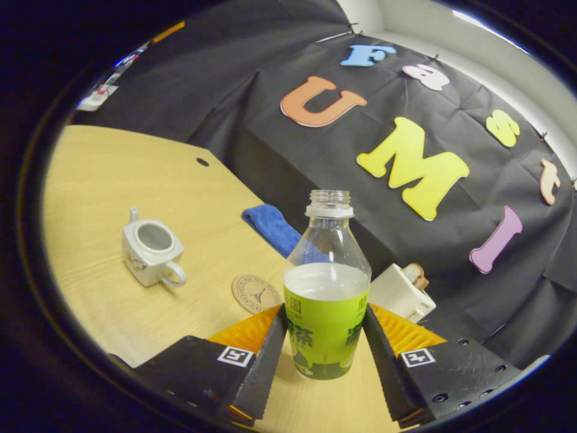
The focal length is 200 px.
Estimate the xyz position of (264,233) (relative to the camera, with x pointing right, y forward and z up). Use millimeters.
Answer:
(-63, 492, -49)

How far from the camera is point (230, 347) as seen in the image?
0.221 feet

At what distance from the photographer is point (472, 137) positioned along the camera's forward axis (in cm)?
44.8

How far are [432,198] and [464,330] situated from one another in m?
0.628

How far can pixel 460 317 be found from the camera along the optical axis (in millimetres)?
400

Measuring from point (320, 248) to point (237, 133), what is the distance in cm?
92.3

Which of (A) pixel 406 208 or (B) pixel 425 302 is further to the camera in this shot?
(A) pixel 406 208

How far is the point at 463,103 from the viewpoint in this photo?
454 millimetres

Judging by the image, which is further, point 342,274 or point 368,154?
point 368,154

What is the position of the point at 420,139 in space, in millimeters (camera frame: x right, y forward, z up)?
(474, 545, 339)

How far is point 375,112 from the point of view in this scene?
0.623m

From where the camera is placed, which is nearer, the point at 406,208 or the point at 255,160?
the point at 406,208

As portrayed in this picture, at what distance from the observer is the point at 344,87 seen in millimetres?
688

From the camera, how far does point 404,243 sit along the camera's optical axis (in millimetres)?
544

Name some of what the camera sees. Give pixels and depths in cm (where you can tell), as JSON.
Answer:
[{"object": "white teapot", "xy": [151, 252]}, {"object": "green-labelled water bottle", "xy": [327, 300]}, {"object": "round coaster", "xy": [255, 293], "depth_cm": 30.1}]

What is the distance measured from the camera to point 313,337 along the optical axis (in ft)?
0.334

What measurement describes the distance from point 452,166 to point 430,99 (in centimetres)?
40.2

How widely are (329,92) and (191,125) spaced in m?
0.752
